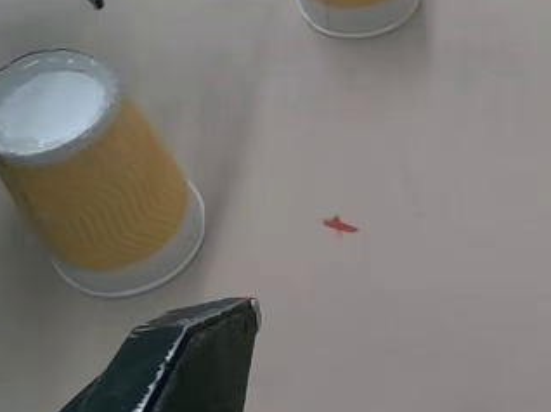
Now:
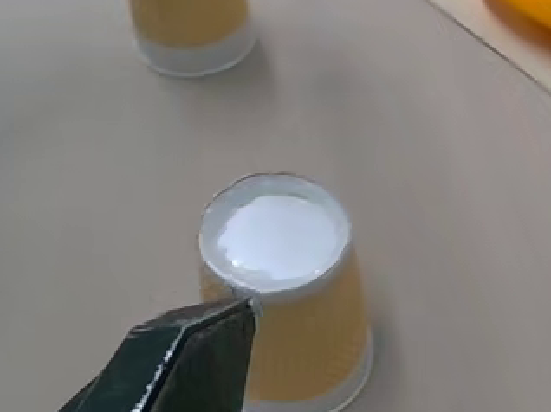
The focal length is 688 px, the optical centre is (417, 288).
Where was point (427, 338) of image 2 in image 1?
[542, 350]
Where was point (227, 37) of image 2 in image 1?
out of view
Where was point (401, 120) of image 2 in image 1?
out of view
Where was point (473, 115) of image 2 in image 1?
out of view
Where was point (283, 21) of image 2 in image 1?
out of view
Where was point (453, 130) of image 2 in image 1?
out of view
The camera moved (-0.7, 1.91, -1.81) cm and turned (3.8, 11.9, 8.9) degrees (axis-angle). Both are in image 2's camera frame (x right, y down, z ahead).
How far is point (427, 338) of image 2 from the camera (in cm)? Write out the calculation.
Match in image 1: (542, 350)
Lens distortion: small
Corrected for the turn = (542, 350) rotated by (-3.8, -11.9, -8.9) degrees = (410, 386)
Shift in y = 386 - 338 = 48 px
Pixels from centre = 386 - 288 = 98 px
Depth = (focal length * move down - pixels from centre * move ahead) / shift = (688 * 1.91 - 98 * (-1.81)) / 48 = (1314.08 - (-177.38)) / 48 = 1491.46 / 48 = 31.1 cm
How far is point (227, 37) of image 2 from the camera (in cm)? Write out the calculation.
Match in image 1: out of view, so can't triangulate
Estimated depth ≈ 38.3 cm
